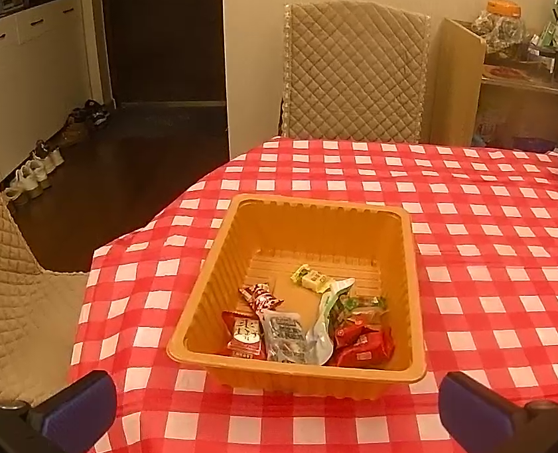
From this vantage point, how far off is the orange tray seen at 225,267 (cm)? approximately 52.3 cm
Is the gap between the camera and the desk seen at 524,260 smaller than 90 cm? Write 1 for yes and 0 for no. 1
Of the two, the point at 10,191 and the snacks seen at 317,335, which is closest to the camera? the snacks seen at 317,335
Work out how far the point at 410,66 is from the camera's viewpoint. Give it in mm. approximately 1391 mm
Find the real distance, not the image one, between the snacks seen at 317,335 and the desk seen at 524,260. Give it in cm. approximately 33.4 cm
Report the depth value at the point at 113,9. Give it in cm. approximately 305.5 cm
